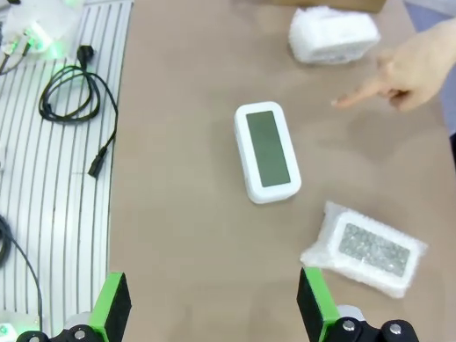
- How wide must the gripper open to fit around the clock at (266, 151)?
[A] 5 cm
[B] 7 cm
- [B]
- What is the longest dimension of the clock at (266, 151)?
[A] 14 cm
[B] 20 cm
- [A]
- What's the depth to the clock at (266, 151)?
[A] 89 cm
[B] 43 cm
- [B]
